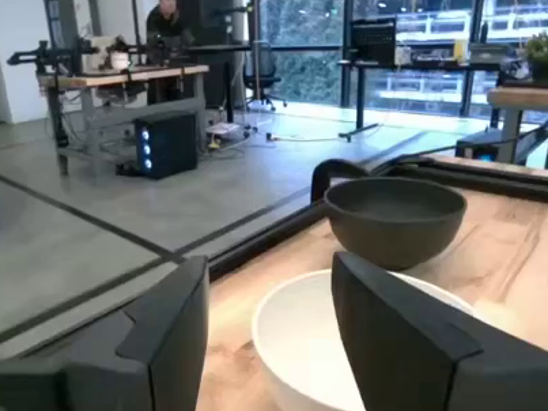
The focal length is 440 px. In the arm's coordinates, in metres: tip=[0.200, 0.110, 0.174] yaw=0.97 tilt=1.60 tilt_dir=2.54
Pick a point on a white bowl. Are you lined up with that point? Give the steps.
White bowl: pixel (297, 339)
Going straight down, the gripper lands: below the image
Offset right in the image: about 0.038 m
Offset up in the image: about 0.183 m
Image right, in the arm's axes = (cos(yaw), sin(yaw)) = (cos(0.97), sin(0.97)) = (0.565, 0.825)
Image up, in the arm's axes = (-sin(yaw), cos(yaw)) = (-0.825, 0.565)
Move = offset right * image right + offset up * image up = 0.038 * (0.565, 0.825) + 0.183 * (-0.825, 0.565) = (-0.130, 0.135) m
Goal = tip + move = (0.200, 0.110) + (-0.130, 0.135) = (0.070, 0.245) m
Length of the move = sqrt((-0.130)^2 + 0.135^2) = 0.187 m
Lined up (within 0.02 m)? 0.187 >= 0.02, so no
